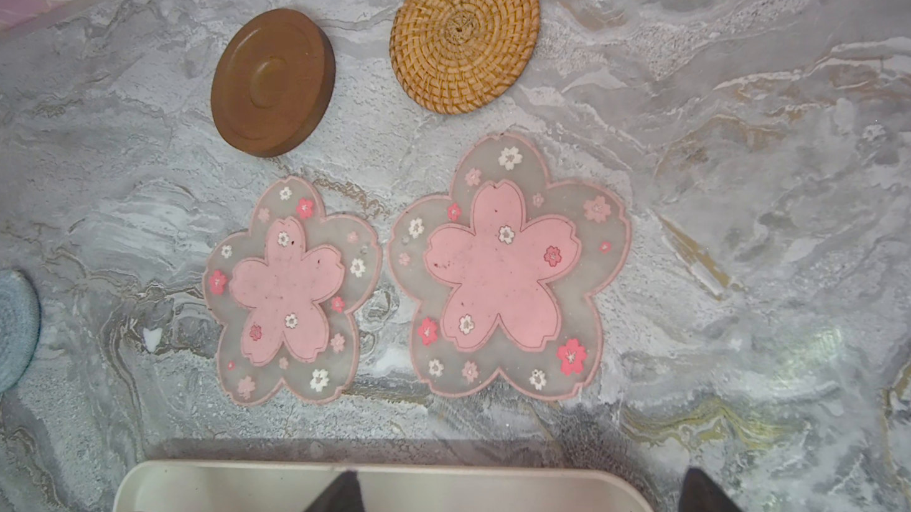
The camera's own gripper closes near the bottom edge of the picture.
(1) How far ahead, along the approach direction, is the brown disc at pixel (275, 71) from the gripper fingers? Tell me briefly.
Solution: The brown disc at pixel (275, 71): 291 millimeters.
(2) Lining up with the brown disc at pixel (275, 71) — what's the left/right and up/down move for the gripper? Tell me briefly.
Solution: Translate 183 millimeters to the left and 60 millimeters up.
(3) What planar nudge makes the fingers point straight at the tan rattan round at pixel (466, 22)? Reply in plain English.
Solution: Needs 30 millimeters to the left and 91 millimeters up to point at the tan rattan round at pixel (466, 22).
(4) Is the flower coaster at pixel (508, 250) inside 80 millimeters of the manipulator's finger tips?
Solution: No.
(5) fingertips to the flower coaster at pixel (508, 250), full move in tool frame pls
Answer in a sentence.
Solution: Shift 2 millimeters to the left, 25 millimeters down and 168 millimeters forward.
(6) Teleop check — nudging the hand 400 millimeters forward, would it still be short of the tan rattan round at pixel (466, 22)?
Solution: No.
